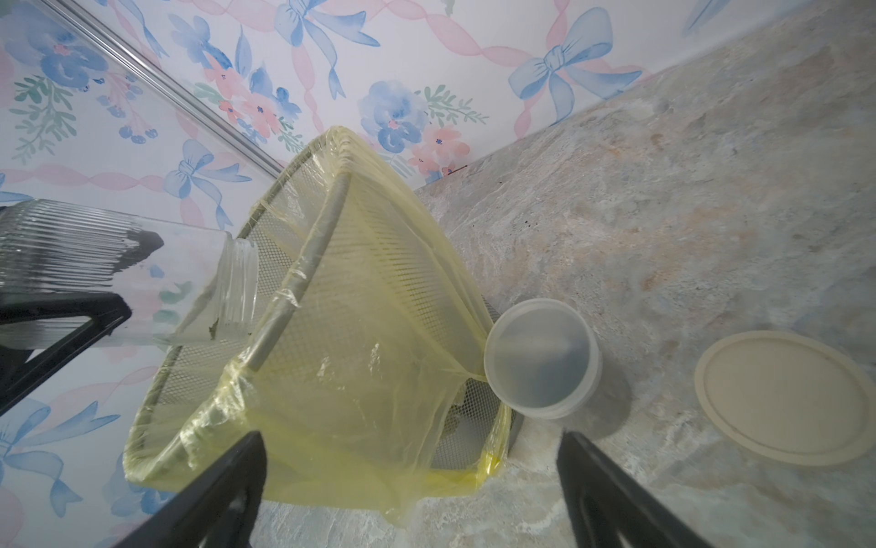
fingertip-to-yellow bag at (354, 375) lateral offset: 4 cm left
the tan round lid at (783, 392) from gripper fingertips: 27 cm
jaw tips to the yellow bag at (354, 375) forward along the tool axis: 7 cm
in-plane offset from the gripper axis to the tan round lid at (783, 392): 24 cm right; 7 cm down
